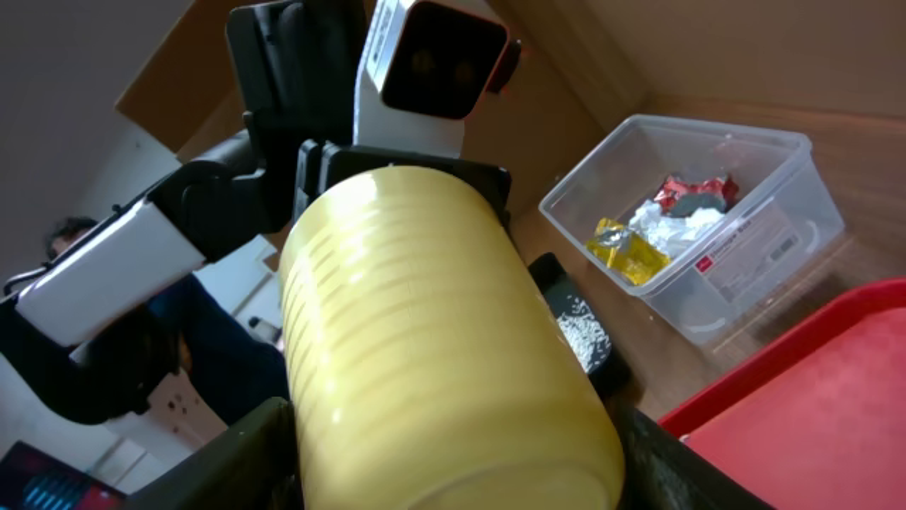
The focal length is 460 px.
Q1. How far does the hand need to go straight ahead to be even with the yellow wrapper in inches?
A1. approximately 15.0 inches

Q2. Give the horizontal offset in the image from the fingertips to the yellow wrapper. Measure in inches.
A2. 7.1 inches right

